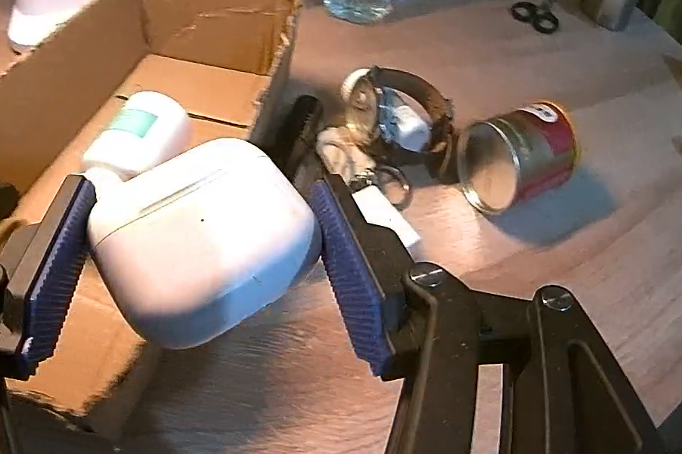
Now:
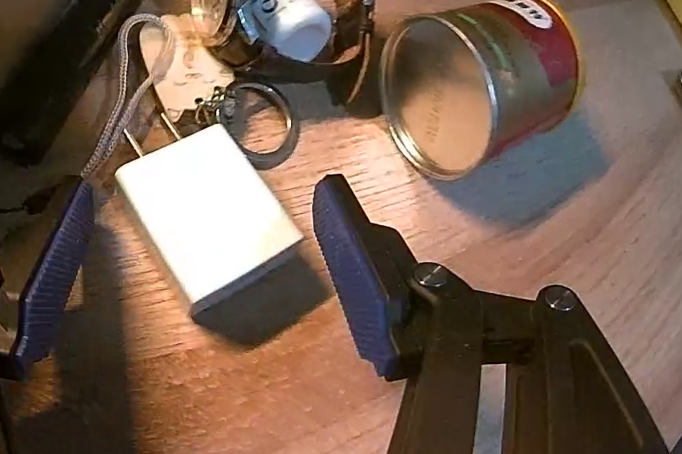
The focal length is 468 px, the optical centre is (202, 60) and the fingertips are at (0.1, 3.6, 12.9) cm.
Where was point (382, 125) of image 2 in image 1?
[459, 188]
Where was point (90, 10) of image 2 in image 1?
[293, 127]
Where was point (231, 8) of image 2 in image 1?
[377, 124]
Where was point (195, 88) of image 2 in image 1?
[353, 168]
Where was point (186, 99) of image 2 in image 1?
[350, 175]
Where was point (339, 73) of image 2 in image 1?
[433, 158]
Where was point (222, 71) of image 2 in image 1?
[368, 159]
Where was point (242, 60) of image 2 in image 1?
[381, 152]
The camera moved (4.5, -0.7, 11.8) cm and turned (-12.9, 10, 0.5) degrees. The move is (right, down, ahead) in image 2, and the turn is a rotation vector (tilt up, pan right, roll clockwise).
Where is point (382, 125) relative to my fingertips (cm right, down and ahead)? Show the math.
Match in image 1: (459, 188)
Lens distortion: too large to triangulate
Estimated depth ≈ 16.3 cm
Right of the camera ≈ 6.7 cm
Down from the camera ≈ 2.4 cm
Offset = (right, down, depth) - fingertips = (6.7, 2.4, 16.3) - (0.1, 3.6, 12.9) = (6.6, -1.2, 3.4) cm
Would the fingertips close on that exact spot? no
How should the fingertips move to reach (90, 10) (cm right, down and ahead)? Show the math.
Match in image 1: (293, 127)
Lens distortion: small
Corrected for the turn = (293, 127) rotated by (12.9, -10, -0.5) degrees = (210, 20)
Disparity in x = 210 - 90 = 120 px
Pixels from centre = 210 - 202 = 8 px
Depth = (focal length · move right - pixels from centre · move ahead) / disparity = (468 · 4.5 - 8 · 11.8) / 120 = (2106 - 94.4) / 120 = 2011.6 / 120 = 16.8 cm
Right of the camera = (x - centre x) · depth / focal length = (90 - 202) · 16.8 / 468 = -4.0 cm
Down from the camera = (y - centre y) · depth / focal length = (10 - 60) · 16.8 / 468 = -1.8 cm
Offset = (right, down, depth) - fingertips = (-4.0, -1.8, 16.8) - (0.1, 3.6, 12.9) = (-4.1, -5.4, 3.9) cm
Would the fingertips close on that exact spot? no
